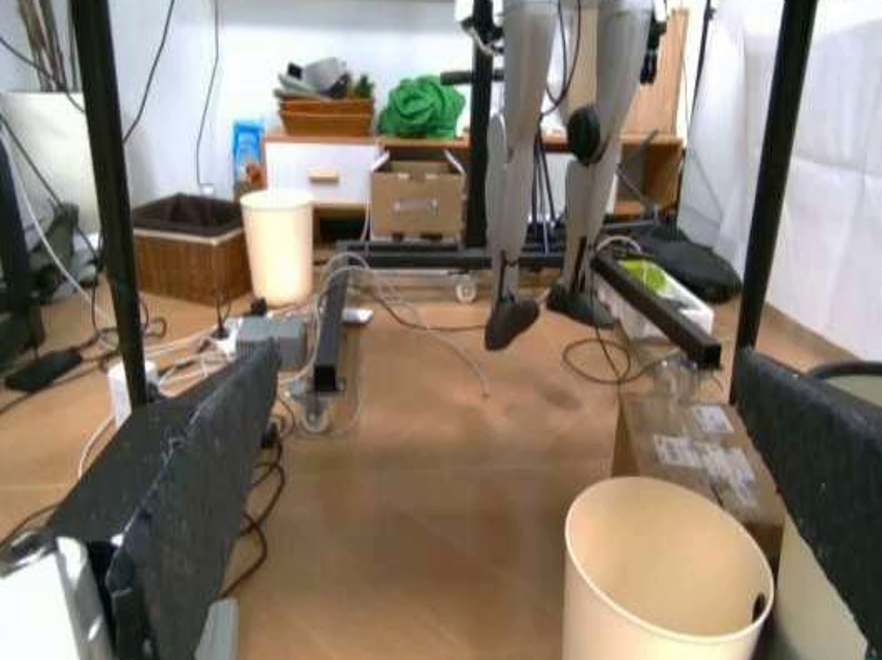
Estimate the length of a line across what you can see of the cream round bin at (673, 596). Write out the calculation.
Real size ~ 22.2 cm
Edge pixels: (564, 594), (772, 599)
Size in pixels = sqrt((772 - 564)**2 + (599 - 594)**2) = 208 px
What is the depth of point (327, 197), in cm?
222.5
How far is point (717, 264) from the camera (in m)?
2.11
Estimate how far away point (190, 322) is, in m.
1.73
